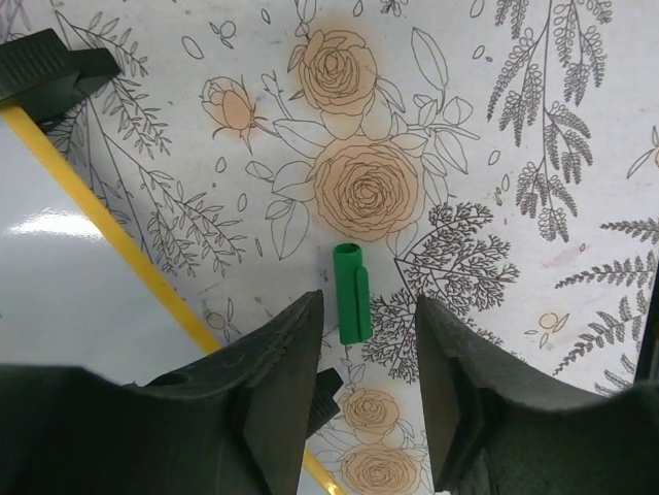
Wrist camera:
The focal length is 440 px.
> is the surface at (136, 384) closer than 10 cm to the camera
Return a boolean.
false
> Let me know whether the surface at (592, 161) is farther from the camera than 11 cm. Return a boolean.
true
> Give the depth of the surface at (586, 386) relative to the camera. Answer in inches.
~7.1 in
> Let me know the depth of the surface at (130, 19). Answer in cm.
~15.2 cm
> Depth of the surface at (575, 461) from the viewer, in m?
~0.039 m
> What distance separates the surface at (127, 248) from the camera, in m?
~0.155 m
